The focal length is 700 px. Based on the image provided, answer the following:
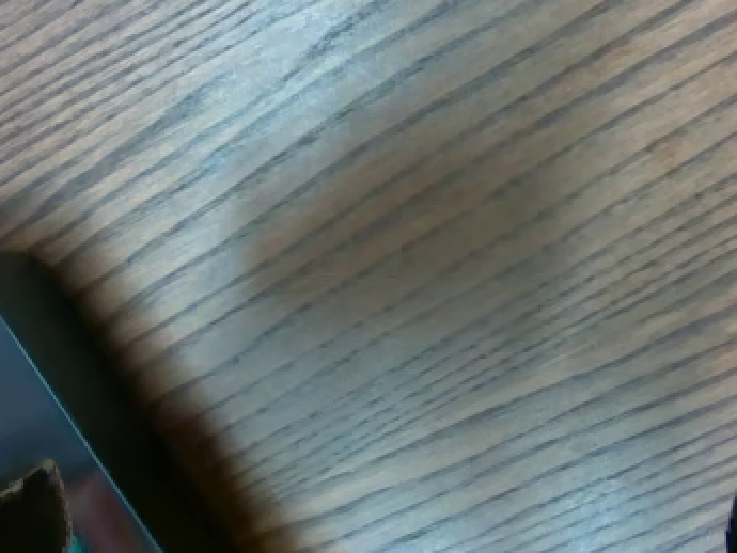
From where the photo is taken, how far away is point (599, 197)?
0.193m

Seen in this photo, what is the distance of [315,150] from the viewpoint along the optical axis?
193 millimetres

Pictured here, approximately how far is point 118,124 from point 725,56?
168mm

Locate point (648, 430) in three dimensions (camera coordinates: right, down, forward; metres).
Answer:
(0.085, 0.047, 0.210)

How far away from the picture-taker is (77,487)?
21.7 centimetres

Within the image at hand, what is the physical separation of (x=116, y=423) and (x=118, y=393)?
1.2 cm

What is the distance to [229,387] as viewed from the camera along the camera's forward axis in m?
0.211

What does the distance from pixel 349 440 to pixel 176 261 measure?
74 millimetres

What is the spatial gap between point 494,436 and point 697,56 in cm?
12.4

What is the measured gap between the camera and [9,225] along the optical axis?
0.658 ft

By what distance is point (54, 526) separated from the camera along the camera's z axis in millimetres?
98

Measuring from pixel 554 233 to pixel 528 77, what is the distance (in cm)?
4.4

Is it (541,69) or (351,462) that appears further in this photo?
(351,462)

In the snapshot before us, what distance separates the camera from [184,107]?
0.627ft

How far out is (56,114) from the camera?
0.632 feet

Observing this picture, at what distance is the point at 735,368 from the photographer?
0.204 metres

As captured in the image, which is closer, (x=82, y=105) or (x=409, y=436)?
(x=82, y=105)

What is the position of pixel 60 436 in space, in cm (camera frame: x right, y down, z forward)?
(-9.2, 4.8, 21.3)

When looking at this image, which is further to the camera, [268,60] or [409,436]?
[409,436]

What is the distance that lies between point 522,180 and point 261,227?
0.075 meters

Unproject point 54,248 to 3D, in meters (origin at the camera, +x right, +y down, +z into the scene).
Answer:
(-0.090, -0.008, 0.202)
